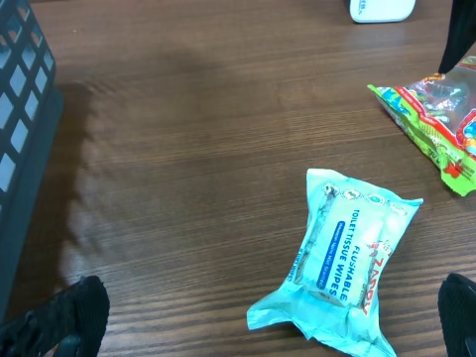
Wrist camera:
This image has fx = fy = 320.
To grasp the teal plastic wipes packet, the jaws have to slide right.
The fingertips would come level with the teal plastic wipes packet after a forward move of 55 mm.
